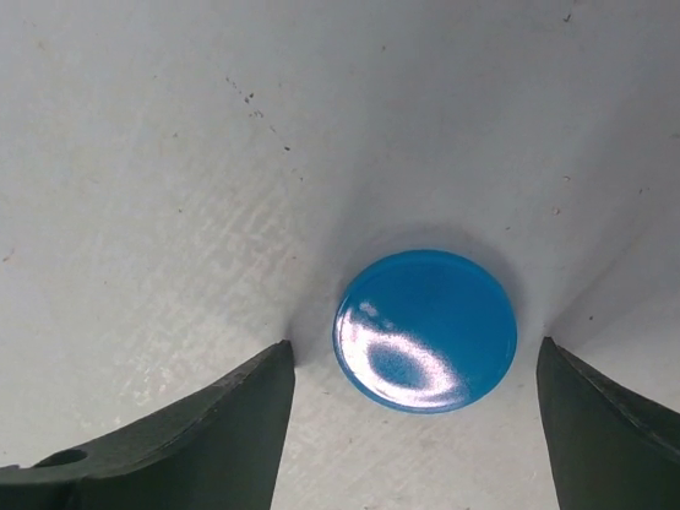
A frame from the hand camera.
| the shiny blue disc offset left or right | right: 0.3 cm |
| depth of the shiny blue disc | 14.4 cm |
